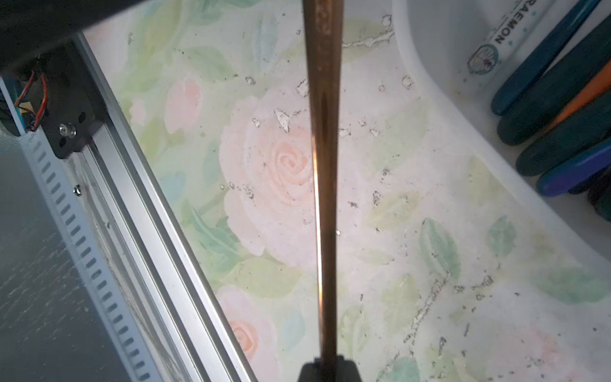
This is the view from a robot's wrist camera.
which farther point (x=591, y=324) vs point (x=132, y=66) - point (x=132, y=66)
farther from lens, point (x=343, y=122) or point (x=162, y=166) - point (x=162, y=166)
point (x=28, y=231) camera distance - 35 cm
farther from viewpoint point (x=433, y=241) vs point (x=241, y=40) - point (x=241, y=40)
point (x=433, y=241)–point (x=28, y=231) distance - 40 cm
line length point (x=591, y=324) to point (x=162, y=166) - 29 cm
